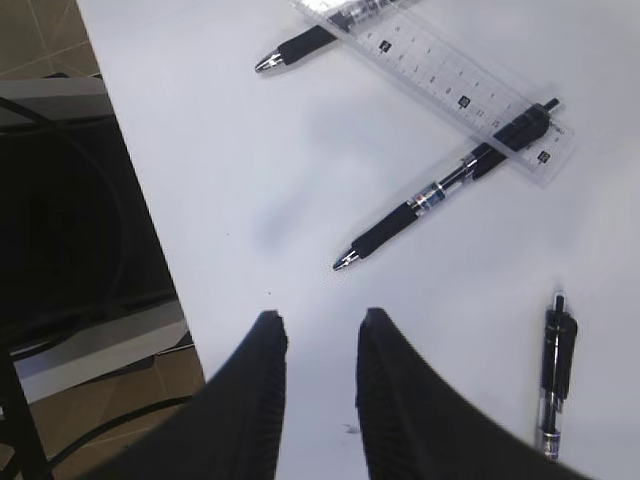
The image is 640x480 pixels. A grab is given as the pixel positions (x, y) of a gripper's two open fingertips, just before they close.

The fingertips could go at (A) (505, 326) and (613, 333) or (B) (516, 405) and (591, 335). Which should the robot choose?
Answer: A

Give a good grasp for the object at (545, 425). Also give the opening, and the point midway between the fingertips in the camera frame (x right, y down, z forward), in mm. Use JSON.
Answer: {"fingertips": [[518, 367], [587, 377]], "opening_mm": 38, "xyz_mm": [129, 84, 276]}

